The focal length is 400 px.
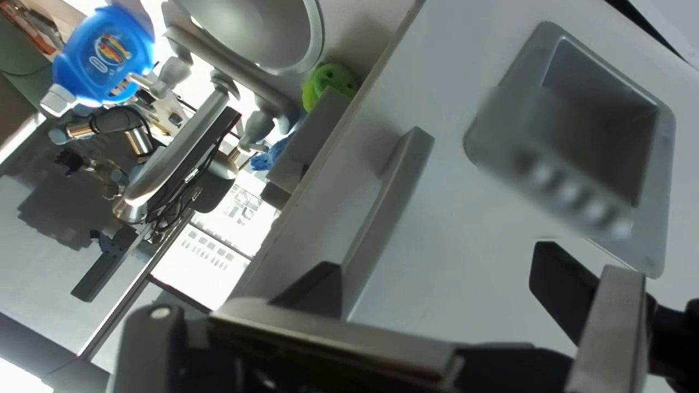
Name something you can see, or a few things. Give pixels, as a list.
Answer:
- dispenser panel [579,147]

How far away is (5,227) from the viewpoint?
2801 mm

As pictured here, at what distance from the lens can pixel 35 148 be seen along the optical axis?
9.600 feet

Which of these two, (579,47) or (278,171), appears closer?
(278,171)

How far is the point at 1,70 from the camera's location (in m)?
2.327

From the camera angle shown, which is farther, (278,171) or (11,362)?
(11,362)

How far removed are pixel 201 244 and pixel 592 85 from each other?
3282mm

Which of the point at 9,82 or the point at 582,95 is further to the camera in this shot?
the point at 9,82

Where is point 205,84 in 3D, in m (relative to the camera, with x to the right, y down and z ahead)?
(-0.160, -0.126, 0.440)

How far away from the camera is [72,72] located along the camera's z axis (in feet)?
1.320

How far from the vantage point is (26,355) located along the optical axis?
2.693m

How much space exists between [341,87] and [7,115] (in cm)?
329.4

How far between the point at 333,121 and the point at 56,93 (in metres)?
0.328

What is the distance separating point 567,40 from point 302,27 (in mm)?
189

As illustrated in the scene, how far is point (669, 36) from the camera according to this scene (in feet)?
0.935

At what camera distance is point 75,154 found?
6.705 feet

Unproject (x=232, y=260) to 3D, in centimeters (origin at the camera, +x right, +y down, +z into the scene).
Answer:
(-95.8, 49.9, 322.8)

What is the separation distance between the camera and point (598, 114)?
0.926ft
